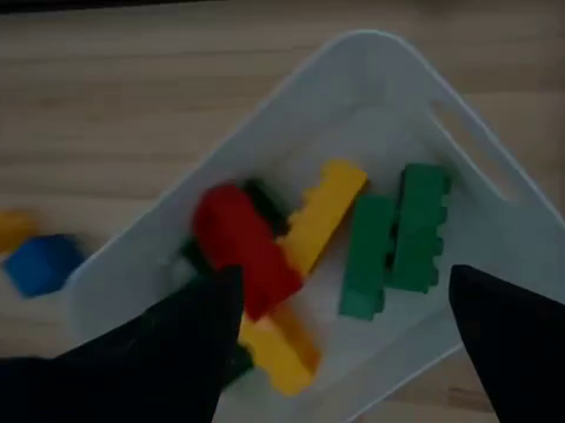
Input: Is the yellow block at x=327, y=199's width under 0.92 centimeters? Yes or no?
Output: no
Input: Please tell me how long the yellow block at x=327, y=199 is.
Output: approximately 6.1 centimeters
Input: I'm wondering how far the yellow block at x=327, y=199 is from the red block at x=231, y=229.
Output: approximately 5.2 centimeters
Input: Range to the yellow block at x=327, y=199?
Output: approximately 20.0 centimeters
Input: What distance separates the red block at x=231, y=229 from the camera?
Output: approximately 19.0 centimeters
